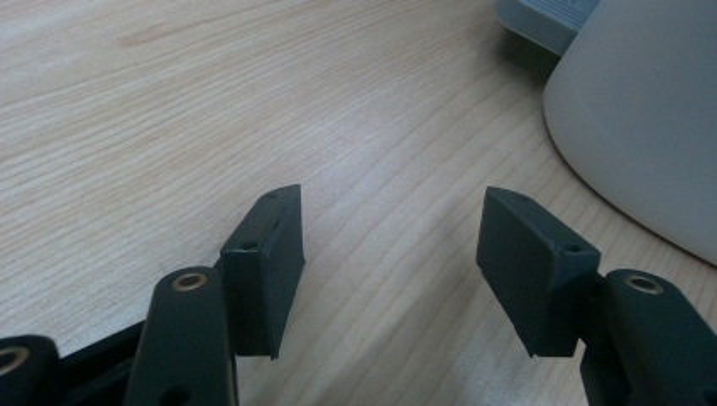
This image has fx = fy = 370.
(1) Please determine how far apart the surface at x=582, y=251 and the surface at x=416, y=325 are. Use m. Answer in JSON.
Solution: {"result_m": 0.051}
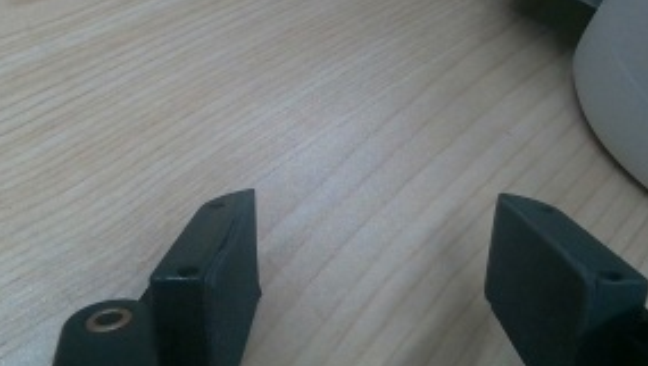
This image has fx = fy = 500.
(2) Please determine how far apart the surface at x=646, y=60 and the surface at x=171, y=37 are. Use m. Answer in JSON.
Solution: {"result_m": 0.125}
